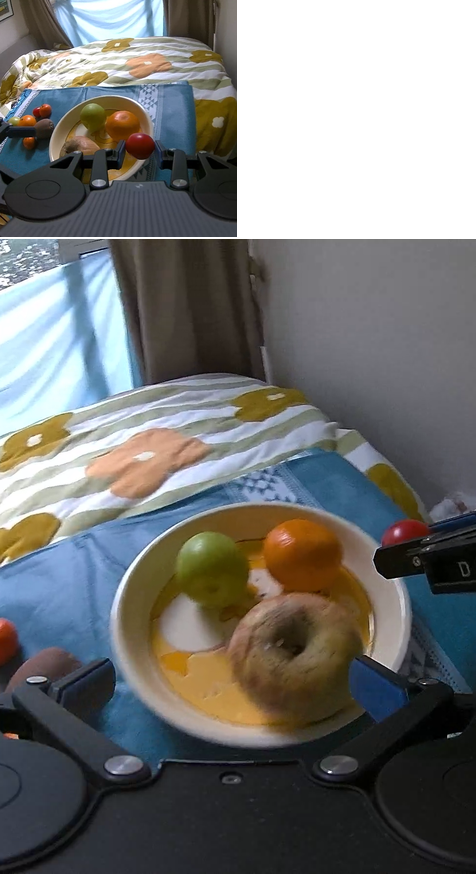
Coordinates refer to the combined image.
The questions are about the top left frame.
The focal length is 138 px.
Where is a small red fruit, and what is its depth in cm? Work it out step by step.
Location: (140, 145)
Opposite edges: (129, 136), (151, 154)
Span in pixels = sqrt((151 - 129)^2 + (154 - 136)^2) = 28 px
Real span ≈ 2.8 cm
Distance = focal length * real span / span in pixels = 138 * 2.8 / 28 = 13.8 cm
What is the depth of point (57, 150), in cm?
22.7
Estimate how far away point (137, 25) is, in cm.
134.5
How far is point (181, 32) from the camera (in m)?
1.18
